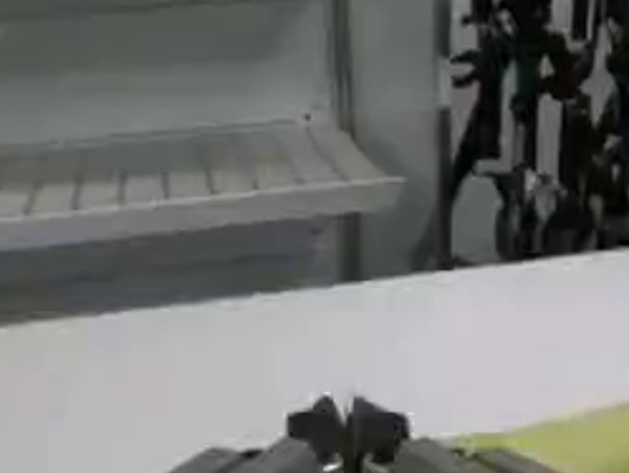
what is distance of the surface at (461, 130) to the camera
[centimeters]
141.7 cm
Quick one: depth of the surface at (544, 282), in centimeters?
60.7 cm
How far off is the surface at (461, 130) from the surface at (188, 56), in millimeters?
472 mm
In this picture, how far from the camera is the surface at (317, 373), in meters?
0.495 m
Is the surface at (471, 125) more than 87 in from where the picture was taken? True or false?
false
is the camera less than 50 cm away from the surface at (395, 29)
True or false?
false
